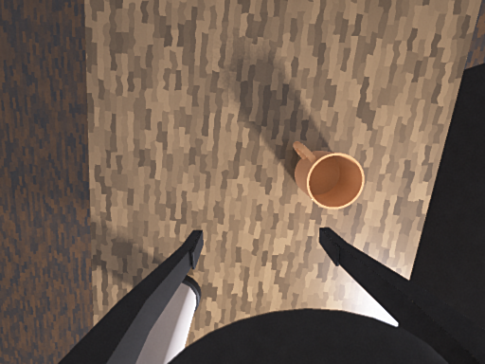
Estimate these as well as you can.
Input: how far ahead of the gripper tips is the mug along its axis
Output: 27.2 centimetres
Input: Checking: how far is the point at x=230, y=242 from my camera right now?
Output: 43.7 centimetres
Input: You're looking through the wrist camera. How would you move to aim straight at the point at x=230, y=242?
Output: Left by 3.5 centimetres, then down by 14.4 centimetres
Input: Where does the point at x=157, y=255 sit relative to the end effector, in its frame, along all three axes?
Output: Left by 18.0 centimetres, then down by 17.3 centimetres, then forward by 27.7 centimetres
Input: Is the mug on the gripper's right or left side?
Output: Right
